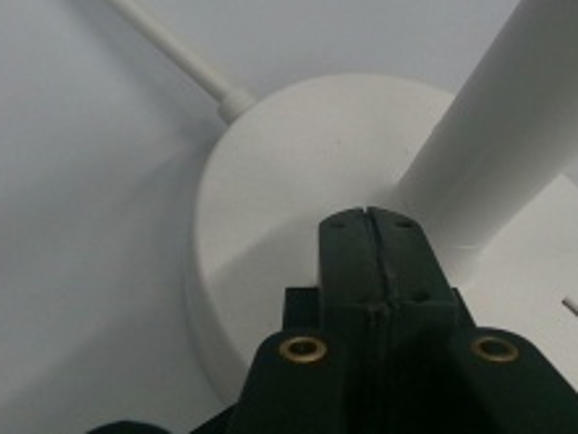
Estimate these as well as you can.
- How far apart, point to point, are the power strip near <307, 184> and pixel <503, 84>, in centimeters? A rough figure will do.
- 5 centimeters
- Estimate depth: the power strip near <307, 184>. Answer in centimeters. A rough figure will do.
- 13 centimeters
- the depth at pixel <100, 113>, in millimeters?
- 160 millimeters
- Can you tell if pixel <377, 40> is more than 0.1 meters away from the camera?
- Yes
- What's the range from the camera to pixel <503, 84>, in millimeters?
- 83 millimeters
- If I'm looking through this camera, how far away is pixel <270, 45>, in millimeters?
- 191 millimeters
